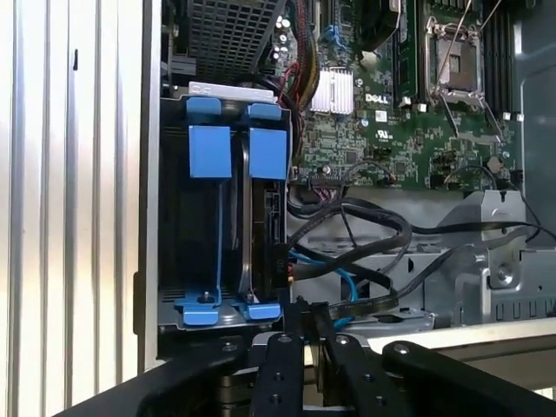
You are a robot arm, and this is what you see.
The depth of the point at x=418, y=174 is 37 centimetres.
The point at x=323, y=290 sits 25 centimetres from the camera.
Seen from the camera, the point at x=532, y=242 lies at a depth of 39 centimetres.
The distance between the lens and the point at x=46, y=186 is 29 centimetres.
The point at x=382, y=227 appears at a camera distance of 36 centimetres.
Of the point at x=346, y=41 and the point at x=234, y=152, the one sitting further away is the point at x=346, y=41.
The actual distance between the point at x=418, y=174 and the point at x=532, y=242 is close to 16 centimetres.
